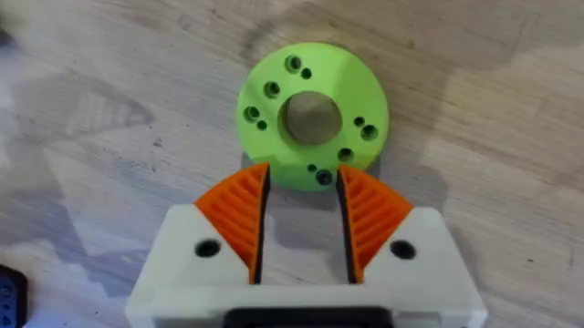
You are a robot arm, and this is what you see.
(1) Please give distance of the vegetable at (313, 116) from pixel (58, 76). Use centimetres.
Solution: about 17.5 centimetres
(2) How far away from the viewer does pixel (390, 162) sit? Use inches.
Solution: about 8.4 inches
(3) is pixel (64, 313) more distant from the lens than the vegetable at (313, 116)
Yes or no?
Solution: yes
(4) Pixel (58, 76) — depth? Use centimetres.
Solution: about 22.6 centimetres
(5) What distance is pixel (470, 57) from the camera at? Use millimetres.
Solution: about 187 millimetres
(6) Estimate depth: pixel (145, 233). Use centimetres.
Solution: about 25.8 centimetres
